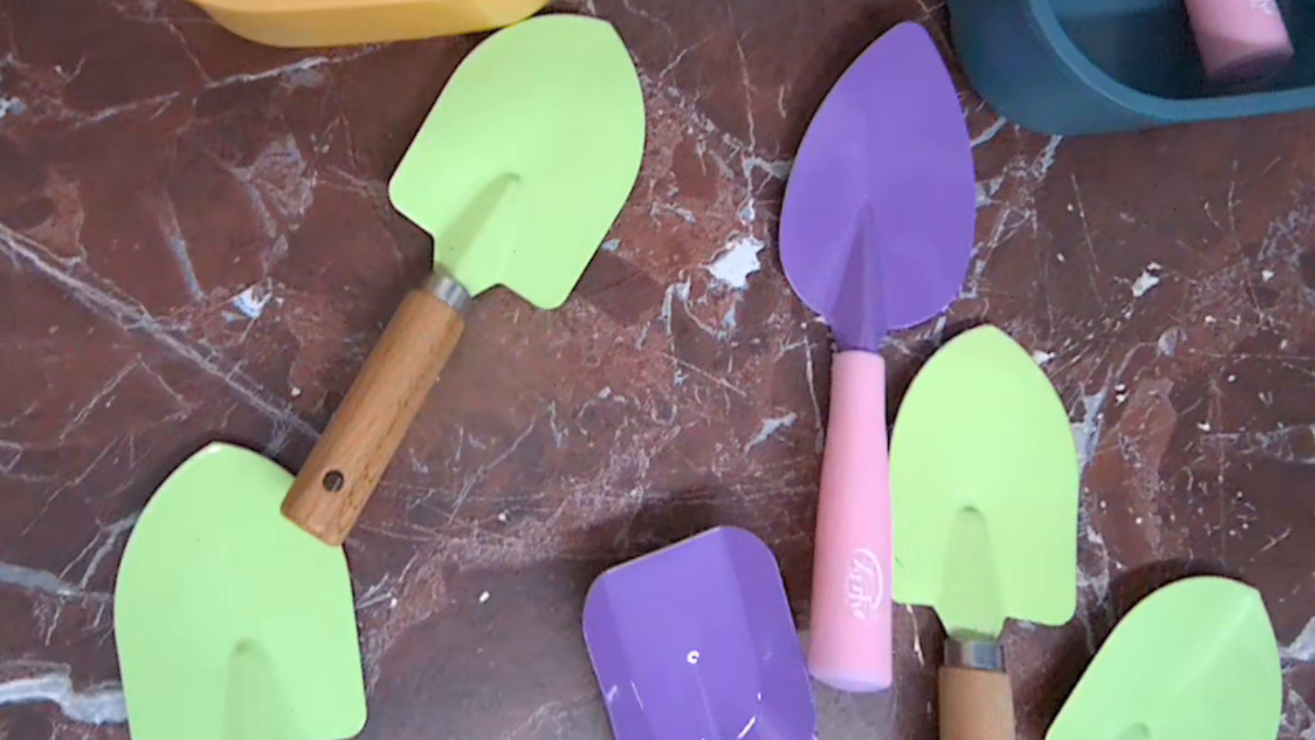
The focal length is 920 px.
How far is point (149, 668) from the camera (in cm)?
29.2
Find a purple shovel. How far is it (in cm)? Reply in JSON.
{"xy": [885, 192], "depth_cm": 33.5}
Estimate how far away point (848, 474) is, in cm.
30.7
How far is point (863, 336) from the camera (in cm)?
32.7
